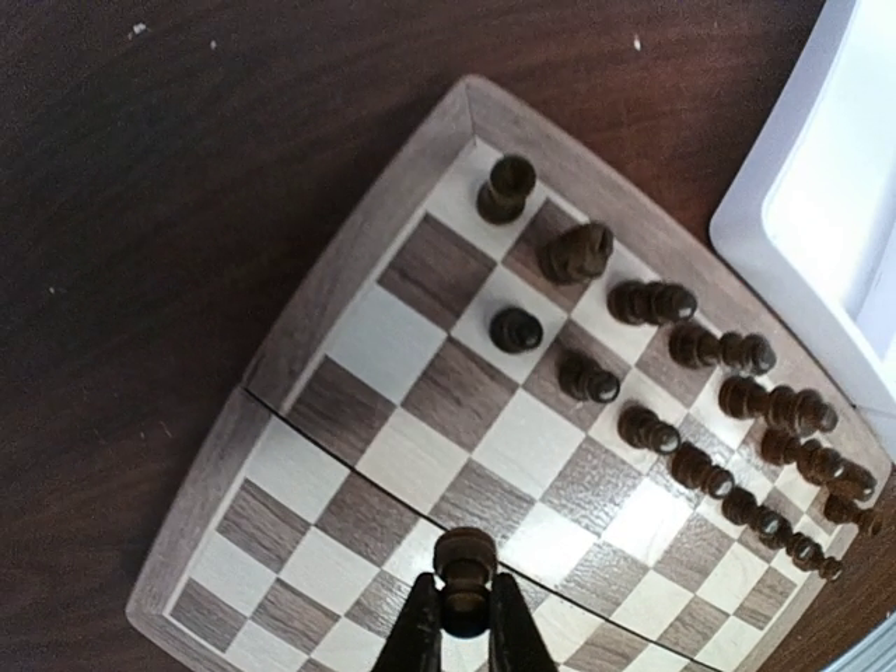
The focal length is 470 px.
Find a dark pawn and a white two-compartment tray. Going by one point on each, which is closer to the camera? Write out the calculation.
Dark pawn: at (514, 329), depth ≈ 13.6 cm
White two-compartment tray: at (804, 223), depth ≈ 18.5 cm
Comparison: 13.6 < 18.5
Answer: dark pawn
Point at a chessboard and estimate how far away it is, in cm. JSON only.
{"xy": [378, 430], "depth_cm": 16.1}
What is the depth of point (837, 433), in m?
0.17
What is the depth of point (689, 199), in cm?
18.6
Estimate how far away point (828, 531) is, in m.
0.18
